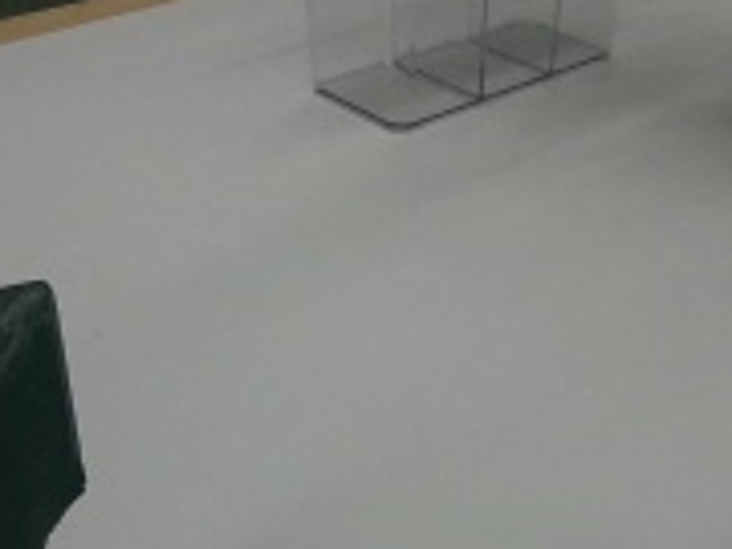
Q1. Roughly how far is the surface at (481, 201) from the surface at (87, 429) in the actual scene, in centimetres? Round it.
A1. Looks like 15 centimetres.

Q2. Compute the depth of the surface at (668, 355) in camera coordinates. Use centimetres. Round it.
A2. It's roughly 23 centimetres from the lens.

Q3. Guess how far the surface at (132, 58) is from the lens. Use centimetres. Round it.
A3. 43 centimetres, roughly.

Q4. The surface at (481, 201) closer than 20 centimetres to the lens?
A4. No.

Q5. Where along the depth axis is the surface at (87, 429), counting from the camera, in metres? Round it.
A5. The camera is 0.21 metres from the surface at (87, 429).

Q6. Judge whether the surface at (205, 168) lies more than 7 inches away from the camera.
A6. Yes.

